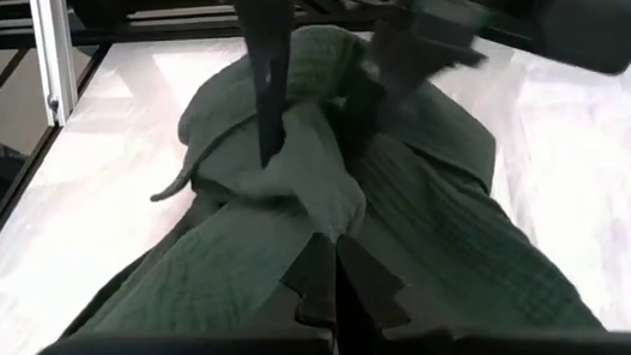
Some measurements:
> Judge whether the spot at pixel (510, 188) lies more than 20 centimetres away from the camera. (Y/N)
Y
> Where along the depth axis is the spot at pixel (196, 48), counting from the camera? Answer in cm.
36.0 centimetres
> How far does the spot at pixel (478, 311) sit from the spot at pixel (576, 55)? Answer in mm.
125 millimetres
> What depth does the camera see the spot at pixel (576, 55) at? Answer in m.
0.154 metres
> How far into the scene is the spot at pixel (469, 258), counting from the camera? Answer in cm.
21.5 centimetres
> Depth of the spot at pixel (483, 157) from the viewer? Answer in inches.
9.6 inches
